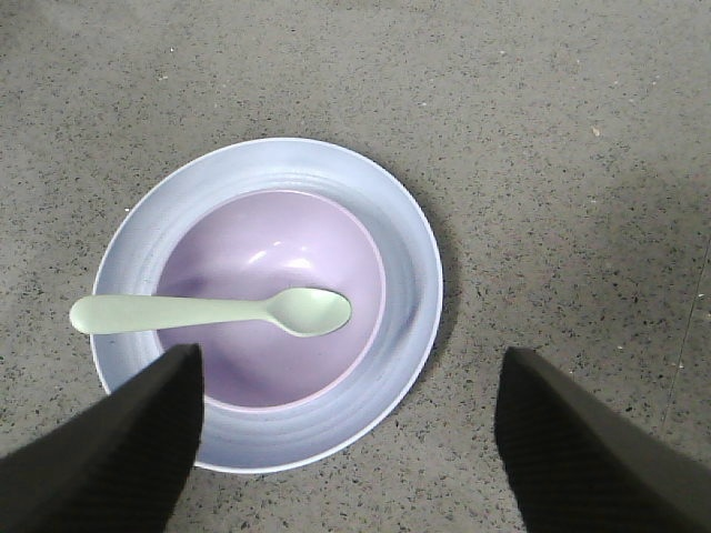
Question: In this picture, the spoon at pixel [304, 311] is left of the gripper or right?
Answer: left

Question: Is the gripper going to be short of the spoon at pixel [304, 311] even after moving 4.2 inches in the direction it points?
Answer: yes

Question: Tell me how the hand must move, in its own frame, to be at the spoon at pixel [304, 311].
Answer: left by 1.1 inches; down by 3.5 inches; forward by 8.0 inches

